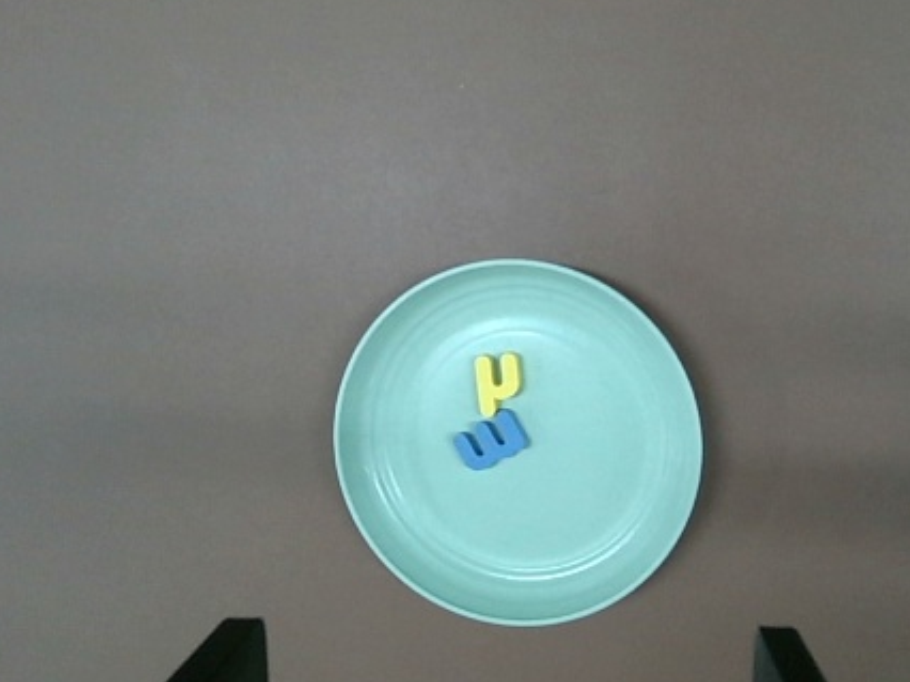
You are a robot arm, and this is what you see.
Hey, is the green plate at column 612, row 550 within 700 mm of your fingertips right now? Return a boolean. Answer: true
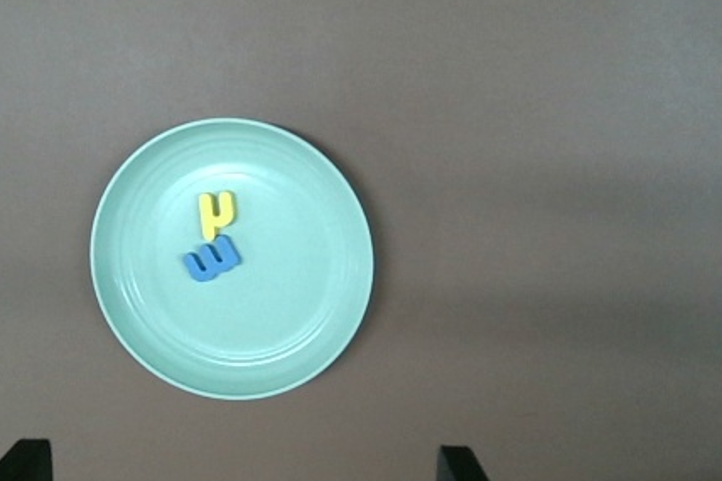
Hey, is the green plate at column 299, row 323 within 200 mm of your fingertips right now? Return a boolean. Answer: false
